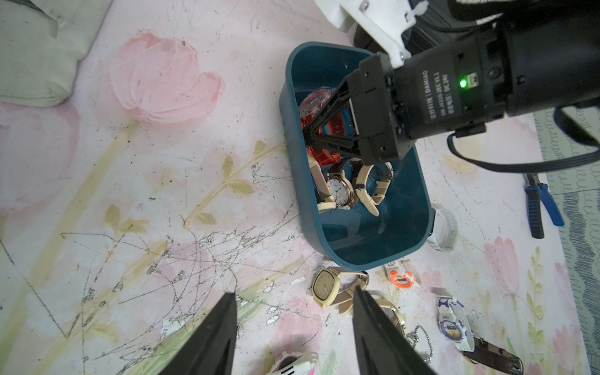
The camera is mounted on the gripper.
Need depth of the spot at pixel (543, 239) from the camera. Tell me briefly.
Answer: The spot at pixel (543, 239) appears at a camera distance of 49.3 cm.
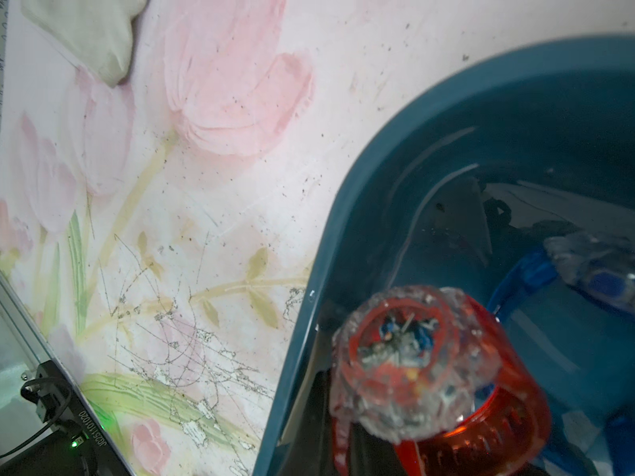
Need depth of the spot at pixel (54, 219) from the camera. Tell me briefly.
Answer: The spot at pixel (54, 219) appears at a camera distance of 28.4 cm.
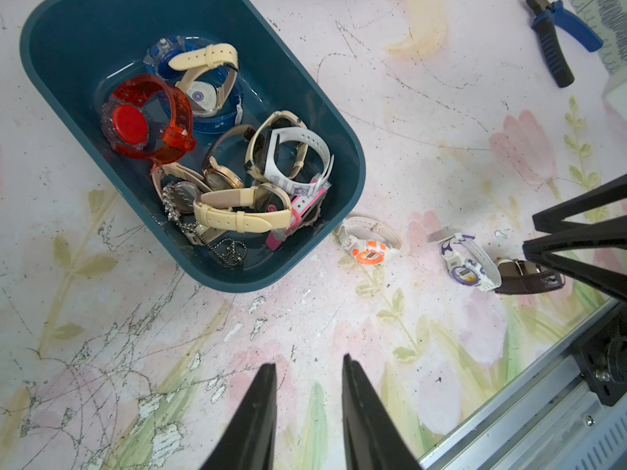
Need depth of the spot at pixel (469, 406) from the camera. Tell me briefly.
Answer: The spot at pixel (469, 406) appears at a camera distance of 27.8 cm.
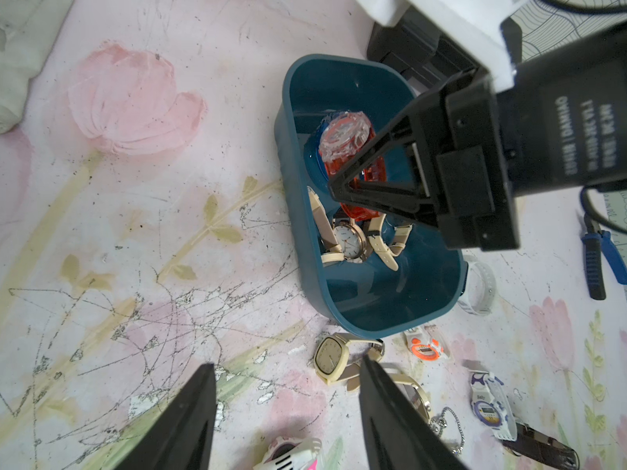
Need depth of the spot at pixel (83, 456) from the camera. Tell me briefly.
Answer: The spot at pixel (83, 456) appears at a camera distance of 17.0 cm.
